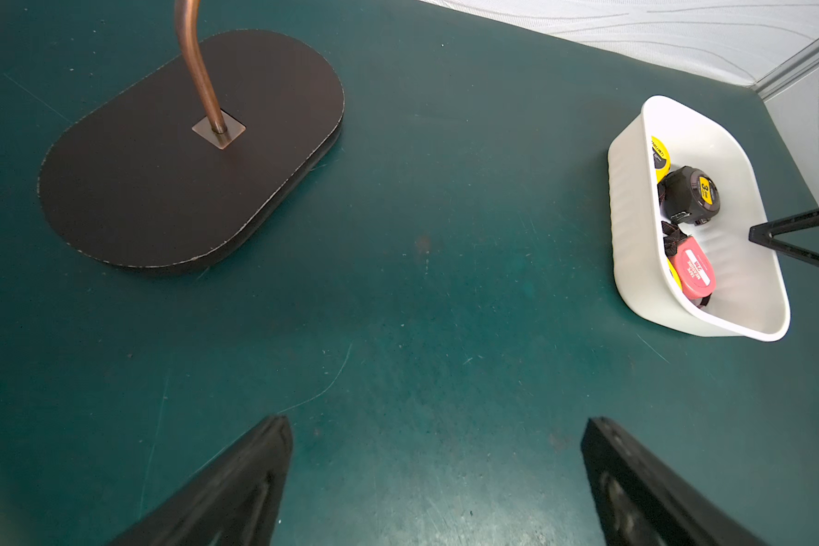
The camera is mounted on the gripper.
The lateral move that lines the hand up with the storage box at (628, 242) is 0.188 meters to the right.
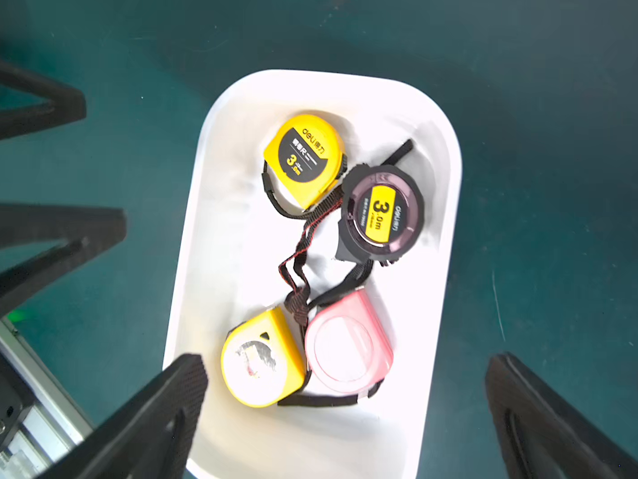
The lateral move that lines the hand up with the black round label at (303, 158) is 0.025 meters to the left.
